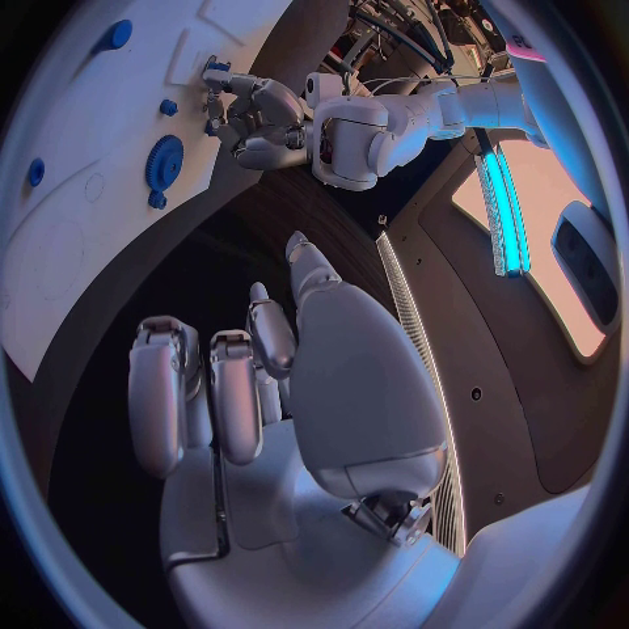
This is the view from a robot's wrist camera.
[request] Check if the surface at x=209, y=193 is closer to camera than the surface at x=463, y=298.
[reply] yes
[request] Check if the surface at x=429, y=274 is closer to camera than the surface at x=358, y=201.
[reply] yes
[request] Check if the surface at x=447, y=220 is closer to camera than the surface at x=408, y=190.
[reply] yes
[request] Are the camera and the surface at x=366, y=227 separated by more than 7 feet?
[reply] yes
